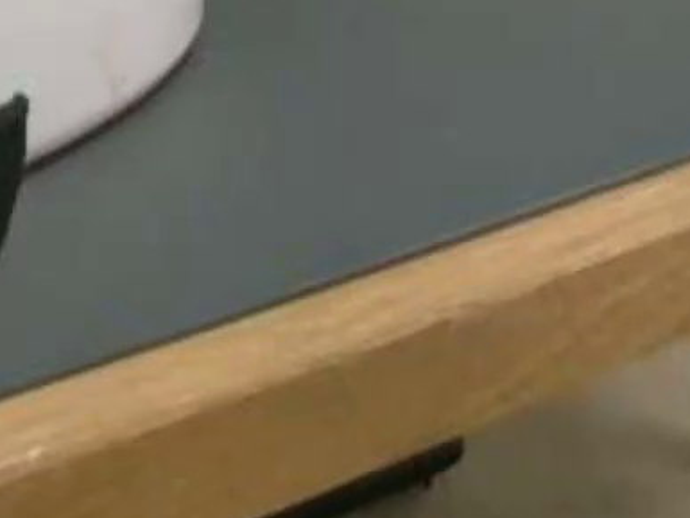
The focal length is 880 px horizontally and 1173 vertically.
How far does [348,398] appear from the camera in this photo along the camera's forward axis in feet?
0.579

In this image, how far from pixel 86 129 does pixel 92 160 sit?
0.012 metres

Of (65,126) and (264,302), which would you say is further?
(65,126)

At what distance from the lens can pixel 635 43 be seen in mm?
264

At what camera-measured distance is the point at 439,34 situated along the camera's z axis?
28.1cm

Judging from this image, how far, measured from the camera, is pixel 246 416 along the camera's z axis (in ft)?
0.555

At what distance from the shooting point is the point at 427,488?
133.0cm

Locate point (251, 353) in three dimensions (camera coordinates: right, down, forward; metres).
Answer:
(-0.019, 0.014, 0.176)

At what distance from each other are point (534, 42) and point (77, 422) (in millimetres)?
169

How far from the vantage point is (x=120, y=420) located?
6.44 inches

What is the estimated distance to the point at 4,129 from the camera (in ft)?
0.393

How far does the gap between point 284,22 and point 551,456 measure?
1152 mm

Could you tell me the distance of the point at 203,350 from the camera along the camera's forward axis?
0.177 meters

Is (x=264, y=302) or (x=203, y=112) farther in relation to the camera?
(x=203, y=112)

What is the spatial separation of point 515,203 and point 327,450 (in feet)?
0.210

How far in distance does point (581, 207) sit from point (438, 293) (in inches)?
1.66

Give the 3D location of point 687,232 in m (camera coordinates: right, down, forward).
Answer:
(0.076, -0.005, 0.196)

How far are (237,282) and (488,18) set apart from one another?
0.450 feet

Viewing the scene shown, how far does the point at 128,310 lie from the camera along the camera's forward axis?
0.186 metres

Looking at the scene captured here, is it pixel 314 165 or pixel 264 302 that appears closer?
pixel 264 302

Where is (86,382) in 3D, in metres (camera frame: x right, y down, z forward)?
(-0.051, 0.018, 0.172)
